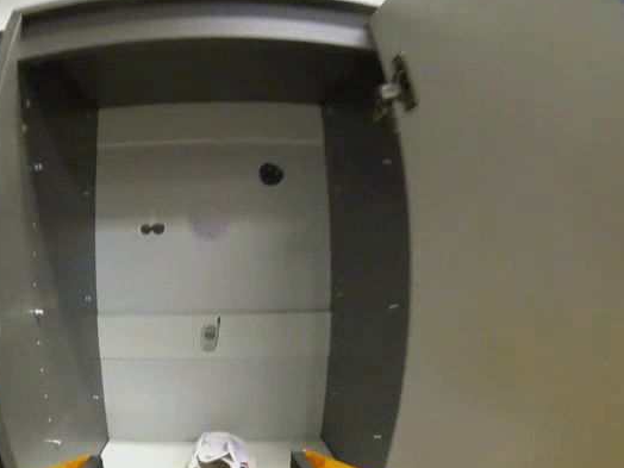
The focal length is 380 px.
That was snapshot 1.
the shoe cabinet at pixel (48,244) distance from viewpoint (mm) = 332
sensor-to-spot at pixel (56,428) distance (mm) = 289
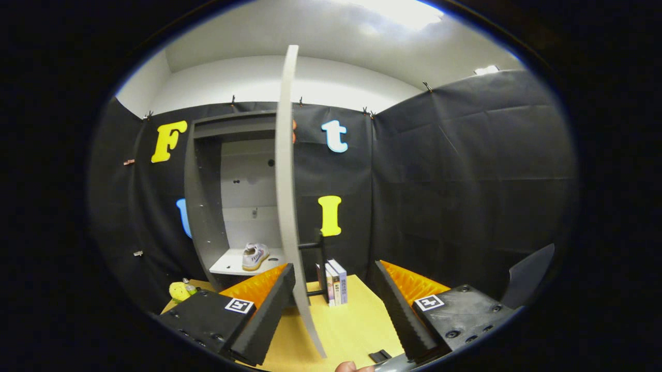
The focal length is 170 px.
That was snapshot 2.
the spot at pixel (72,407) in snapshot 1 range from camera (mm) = 342
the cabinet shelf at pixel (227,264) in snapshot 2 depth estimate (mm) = 517
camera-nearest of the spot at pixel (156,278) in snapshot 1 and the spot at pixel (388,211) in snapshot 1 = spot at pixel (388,211) in snapshot 1
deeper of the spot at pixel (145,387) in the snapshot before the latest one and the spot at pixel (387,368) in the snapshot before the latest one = spot at pixel (145,387) in the snapshot before the latest one
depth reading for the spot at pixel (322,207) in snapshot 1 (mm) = 586
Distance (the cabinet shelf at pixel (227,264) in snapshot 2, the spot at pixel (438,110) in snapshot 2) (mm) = 1317
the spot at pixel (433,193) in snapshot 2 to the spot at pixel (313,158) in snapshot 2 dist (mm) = 715
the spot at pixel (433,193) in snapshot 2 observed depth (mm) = 750
